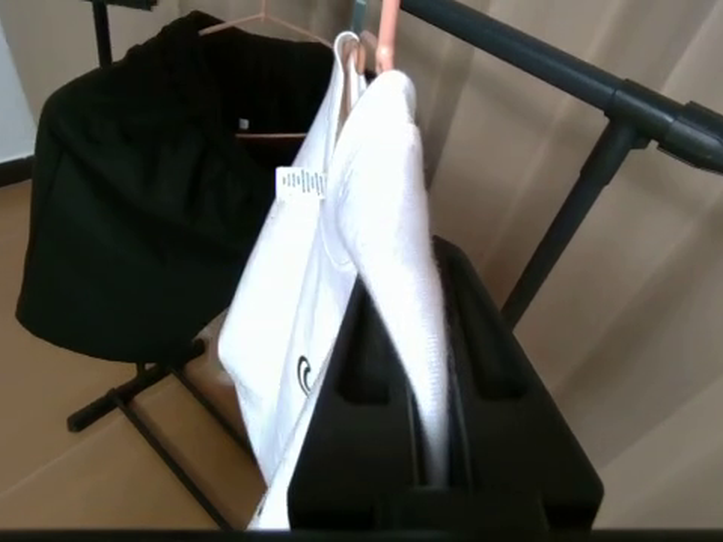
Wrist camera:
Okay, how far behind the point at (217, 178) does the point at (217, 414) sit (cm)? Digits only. 67.4
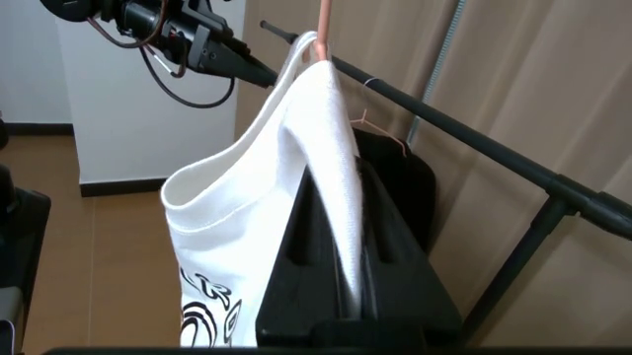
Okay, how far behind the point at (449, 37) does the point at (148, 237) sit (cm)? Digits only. 89.3
